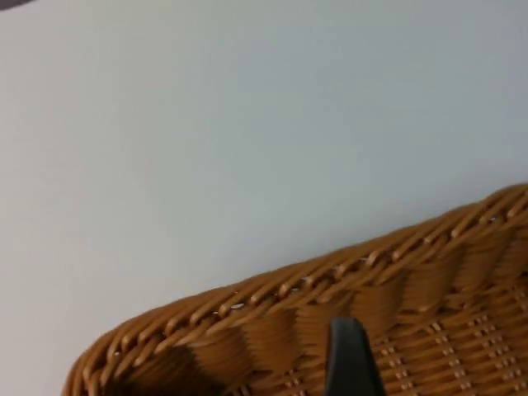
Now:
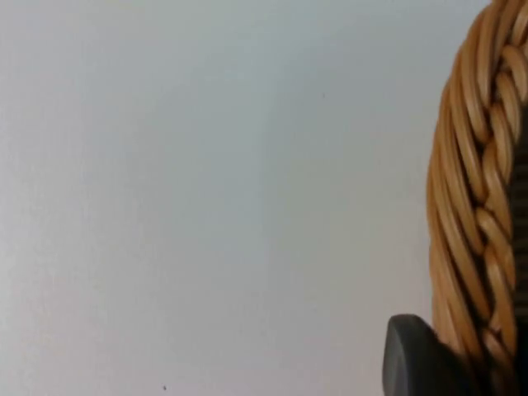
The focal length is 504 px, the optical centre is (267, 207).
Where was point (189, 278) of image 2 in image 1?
out of view
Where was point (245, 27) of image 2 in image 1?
[98, 315]
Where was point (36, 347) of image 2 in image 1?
out of view
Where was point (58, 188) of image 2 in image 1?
out of view
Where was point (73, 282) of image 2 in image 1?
out of view
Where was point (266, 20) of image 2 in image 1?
[112, 306]
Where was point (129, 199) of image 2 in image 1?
out of view
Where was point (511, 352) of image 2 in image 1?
on the gripper
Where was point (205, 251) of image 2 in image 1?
out of view
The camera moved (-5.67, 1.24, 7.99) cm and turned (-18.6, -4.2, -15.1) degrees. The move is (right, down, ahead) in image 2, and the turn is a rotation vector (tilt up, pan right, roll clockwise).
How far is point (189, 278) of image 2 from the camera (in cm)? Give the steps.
In image 1: out of view, so can't triangulate
Estimated depth: about 17.1 cm
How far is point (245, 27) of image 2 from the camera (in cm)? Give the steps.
In image 1: (98, 315)
Lens distortion: small
With the camera's turn undone = (98, 315) rotated by (18.6, 4.2, 15.1) degrees = (138, 109)
Disparity in x = 138 - 245 = -107 px
Pixels from centre = 138 - 267 = -129 px
Depth = (focal length * move right - pixels from centre * move ahead) / disparity = (504 * (-5.67) - (-129) * 7.99) / (-107) = (-2857.68 - (-1030.71)) / (-107) = -1826.97 / (-107) = 17.1 cm
